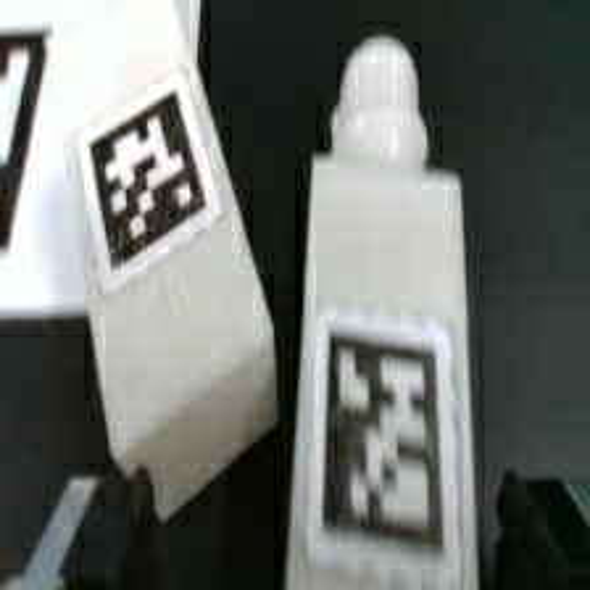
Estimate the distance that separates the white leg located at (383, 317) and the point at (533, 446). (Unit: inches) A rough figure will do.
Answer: about 2 inches
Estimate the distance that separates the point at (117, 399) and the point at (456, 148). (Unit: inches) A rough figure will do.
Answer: about 4 inches
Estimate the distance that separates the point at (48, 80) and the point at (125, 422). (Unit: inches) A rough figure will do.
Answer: about 4 inches
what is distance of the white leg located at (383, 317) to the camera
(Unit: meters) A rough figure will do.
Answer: about 0.08 meters
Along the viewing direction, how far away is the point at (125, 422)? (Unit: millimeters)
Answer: about 77 millimeters
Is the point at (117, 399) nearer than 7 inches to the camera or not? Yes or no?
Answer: yes
